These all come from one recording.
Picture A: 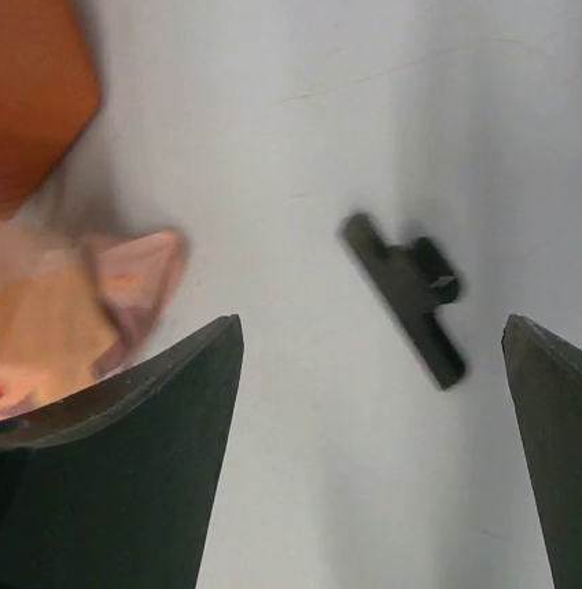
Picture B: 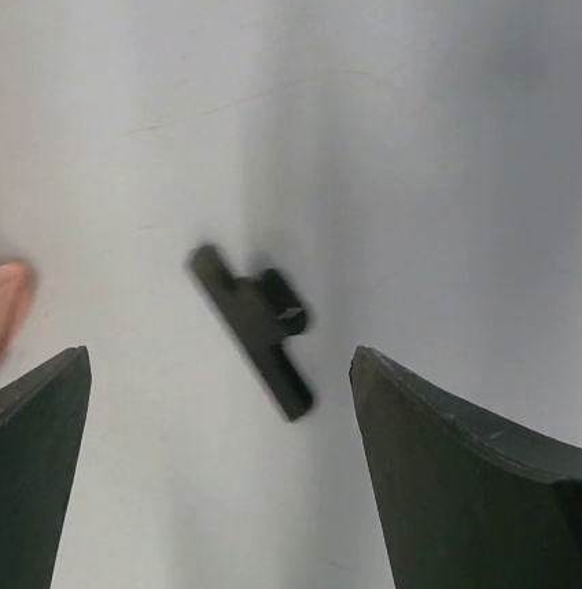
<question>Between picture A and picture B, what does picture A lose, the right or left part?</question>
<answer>Right</answer>
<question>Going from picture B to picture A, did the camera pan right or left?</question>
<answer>Left</answer>
